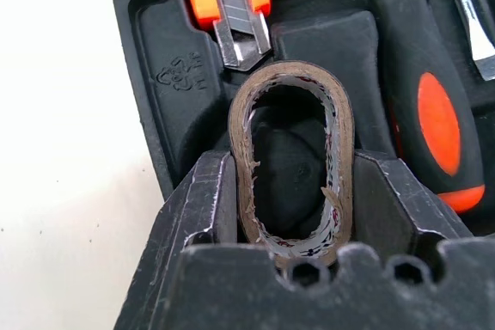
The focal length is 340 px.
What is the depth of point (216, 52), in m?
0.116
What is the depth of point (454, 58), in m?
0.123
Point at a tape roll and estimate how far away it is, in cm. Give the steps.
Pixel: (333, 233)
Endpoints: (237, 167), (352, 159)
Span in pixels = sqrt((352 - 237)^2 + (167 - 159)^2) = 115 px
Real span ≈ 3.2 cm
Depth = focal length * real span / span in pixels = 340 * 3.2 / 115 = 9.5 cm
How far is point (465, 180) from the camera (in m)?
0.105
